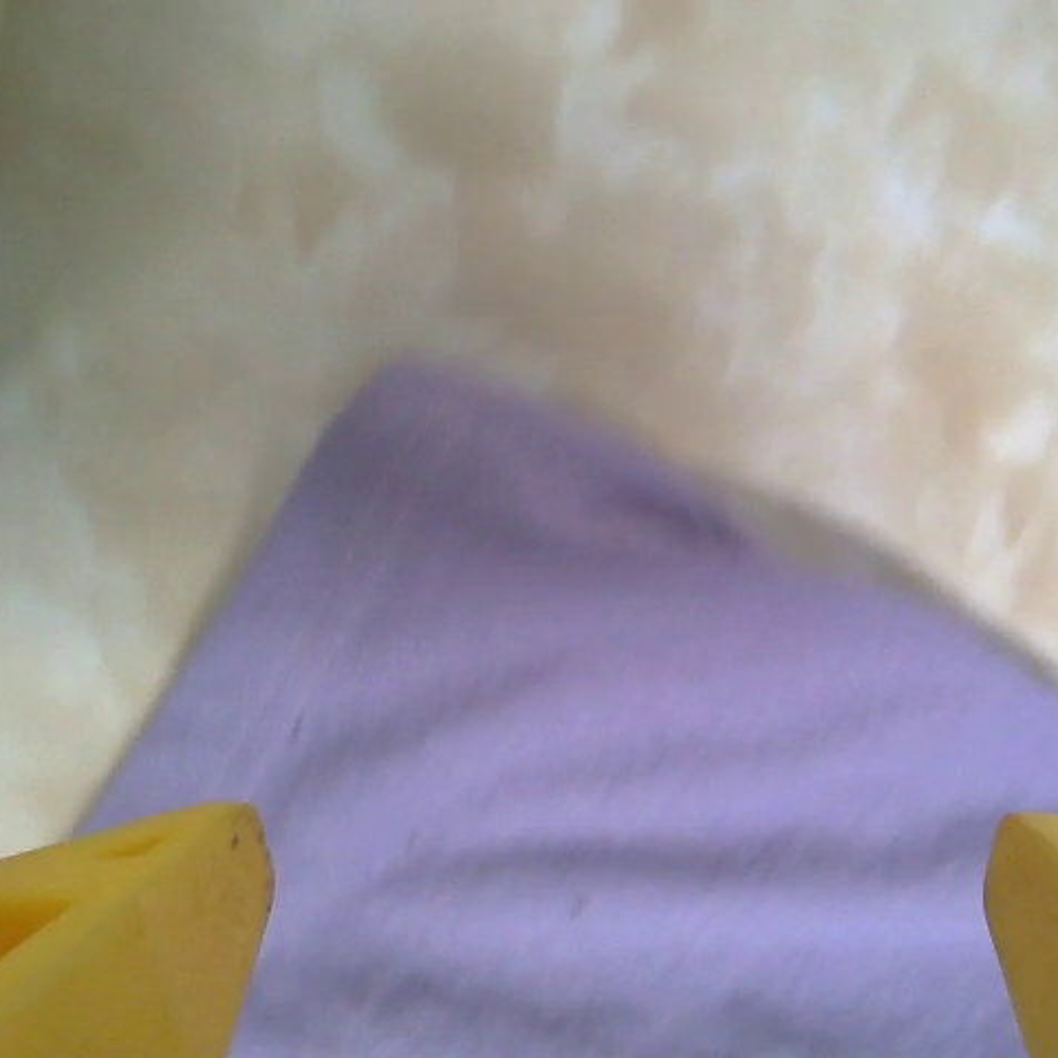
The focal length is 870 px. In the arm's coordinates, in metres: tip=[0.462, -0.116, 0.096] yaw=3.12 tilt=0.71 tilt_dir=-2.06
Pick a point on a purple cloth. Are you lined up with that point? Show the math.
Purple cloth: pixel (609, 781)
Going straight down, the gripper lands at: (477, 774)
Gap right in the image ≈ 0.027 m
Gap up in the image ≈ -0.002 m
Image right, in the arm's axes = (cos(yaw), sin(yaw)) = (cos(3.12), sin(3.12)) = (-1.000, 0.022)
Image up, in the arm's axes = (-sin(yaw), cos(yaw)) = (-0.022, -1.000)
Move = gap right * image right + gap up * image up = 0.027 * (-1.000, 0.022) + (-0.002) * (-0.022, -1.000) = (-0.027, 0.003) m
New position = tip + move = (0.462, -0.116) + (-0.027, 0.003) = (0.435, -0.113) m
Length of the move = sqrt((-0.027)^2 + 0.003^2) = 0.027 m
Lined up (within 0.02 m)? 0.027 >= 0.02, so no
